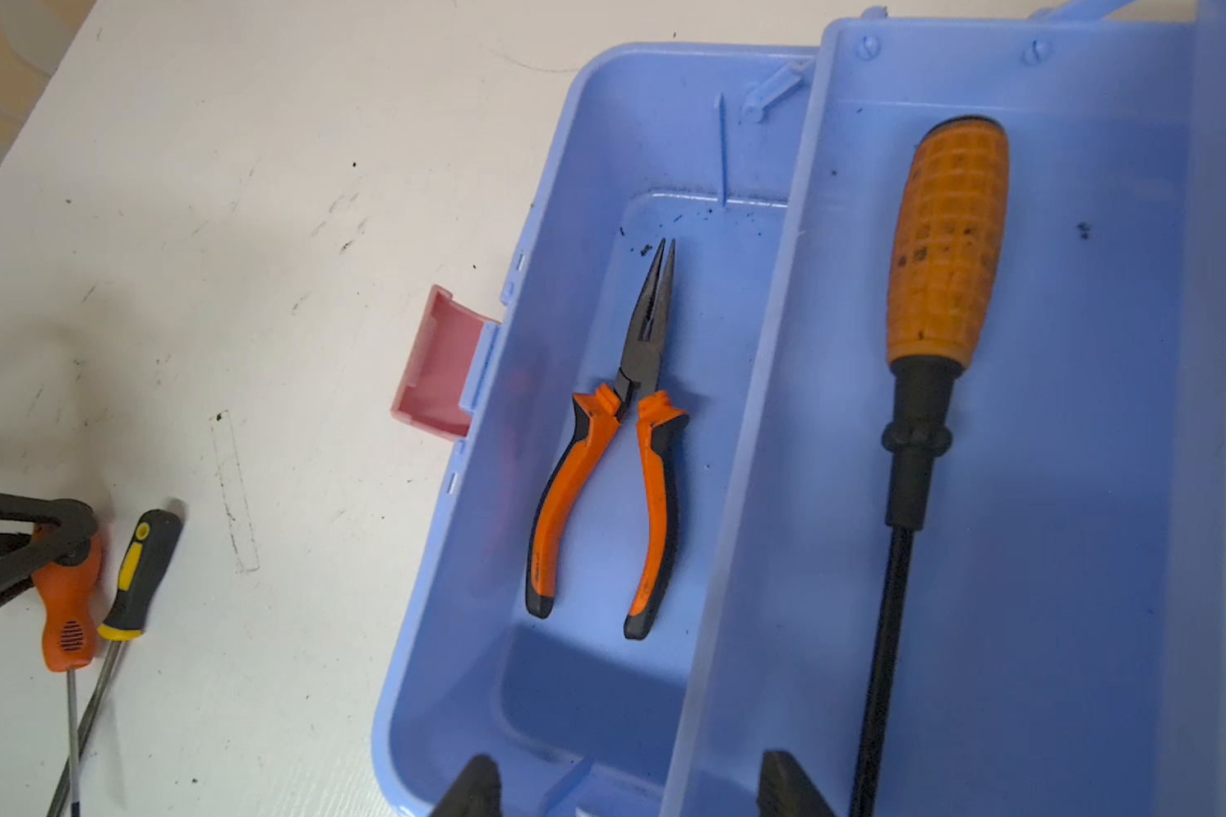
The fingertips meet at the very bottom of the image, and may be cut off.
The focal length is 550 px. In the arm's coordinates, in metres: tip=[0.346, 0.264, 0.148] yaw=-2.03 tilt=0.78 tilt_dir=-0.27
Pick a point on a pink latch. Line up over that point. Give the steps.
Pink latch: pixel (425, 403)
Where the gripper would land: (681, 709)
Offset right in the picture ≈ -0.086 m
Offset up in the picture ≈ 0.104 m
Picture right, in the arm's axes = (cos(yaw), sin(yaw)) = (cos(-2.03), sin(-2.03)) = (-0.443, -0.896)
Picture up, in the arm's axes = (-sin(yaw), cos(yaw)) = (0.896, -0.443)
Move = offset right × picture right + offset up × picture up = -0.086 × (-0.443, -0.896) + 0.104 × (0.896, -0.443) = (0.131, 0.031) m
Target = tip + move = (0.346, 0.264) + (0.131, 0.031) = (0.477, 0.295) m
Length of the move = √(0.131² + 0.031²) = 0.135 m
Lined up already (within 0.02 m)? 0.135 ≥ 0.02, so no
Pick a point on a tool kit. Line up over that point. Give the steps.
Tool kit: pixel (732, 153)
Where the gripper would land: (681, 709)
Offset right in the picture ≈ 0.034 m
Offset up in the picture ≈ 0.219 m
Picture right, in the arm's axes = (cos(yaw), sin(yaw)) = (cos(-2.03), sin(-2.03)) = (-0.443, -0.896)
Picture up, in the arm's axes = (-sin(yaw), cos(yaw)) = (0.896, -0.443)
Move = offset right × picture right + offset up × picture up = 0.034 × (-0.443, -0.896) + 0.219 × (0.896, -0.443) = (0.181, -0.127) m
Target = tip + move = (0.346, 0.264) + (0.181, -0.127) = (0.527, 0.137) m
Length of the move = √(0.181² + (-0.127)²) = 0.221 m
Lined up already (within 0.02 m)? 0.221 ≥ 0.02, so no
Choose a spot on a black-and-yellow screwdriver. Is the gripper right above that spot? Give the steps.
Black-and-yellow screwdriver: pixel (157, 530)
Where the gripper would land: (681, 709)
Offset right in the picture ≈ -0.264 m
Offset up in the picture ≈ 0.078 m
Picture right, in the arm's axes = (cos(yaw), sin(yaw)) = (cos(-2.03), sin(-2.03)) = (-0.443, -0.896)
Picture up, in the arm's axes = (-sin(yaw), cos(yaw)) = (0.896, -0.443)
Move = offset right × picture right + offset up × picture up = -0.264 × (-0.443, -0.896) + 0.078 × (0.896, -0.443) = (0.187, 0.202) m
Target = tip + move = (0.346, 0.264) + (0.187, 0.202) = (0.533, 0.466) m
Length of the move = √(0.187² + 0.202²) = 0.275 m
Lined up (within 0.02 m)? 0.275 ≥ 0.02, so no
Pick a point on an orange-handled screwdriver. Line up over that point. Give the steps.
Orange-handled screwdriver: pixel (63, 581)
Where the gripper would land: (681, 709)
Offset right in the picture ≈ -0.312 m
Offset up in the picture ≈ 0.055 m
Picture right, in the arm's axes = (cos(yaw), sin(yaw)) = (cos(-2.03), sin(-2.03)) = (-0.443, -0.896)
Picture up, in the arm's axes = (-sin(yaw), cos(yaw)) = (0.896, -0.443)
Move = offset right × picture right + offset up × picture up = -0.312 × (-0.443, -0.896) + 0.055 × (0.896, -0.443) = (0.187, 0.255) m
Target = tip + move = (0.346, 0.264) + (0.187, 0.255) = (0.533, 0.519) m
Length of the move = √(0.187² + 0.255²) = 0.316 m
Lined up already (within 0.02 m)? 0.316 ≥ 0.02, so no
